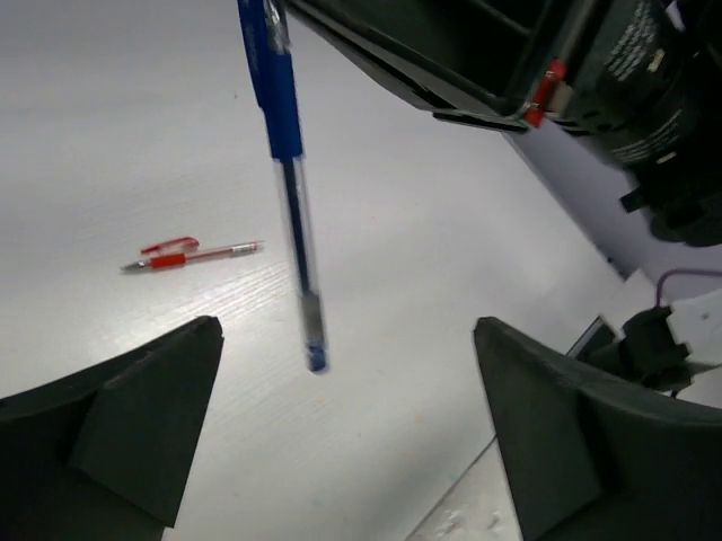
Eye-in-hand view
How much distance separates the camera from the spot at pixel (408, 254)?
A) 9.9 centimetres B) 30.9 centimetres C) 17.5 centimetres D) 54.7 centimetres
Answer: D
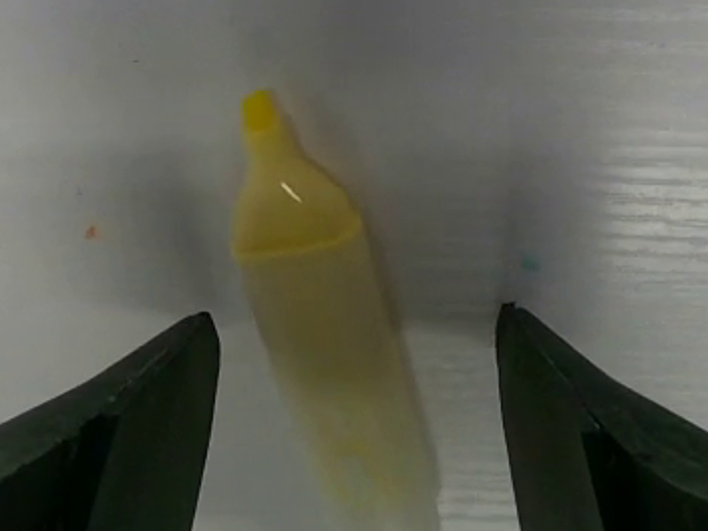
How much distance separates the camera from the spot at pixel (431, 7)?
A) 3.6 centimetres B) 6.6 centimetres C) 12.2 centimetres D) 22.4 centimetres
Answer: C
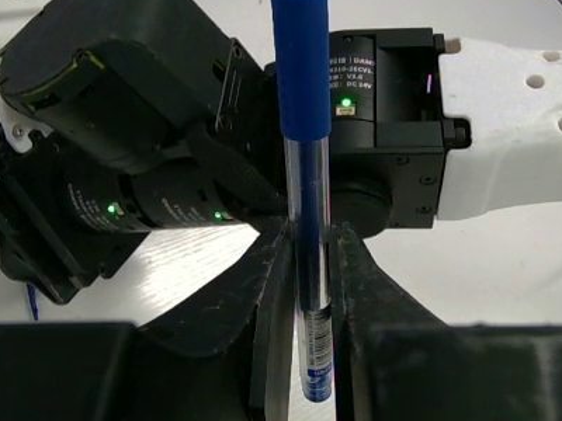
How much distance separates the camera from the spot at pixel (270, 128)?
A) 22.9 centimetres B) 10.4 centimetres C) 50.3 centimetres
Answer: A
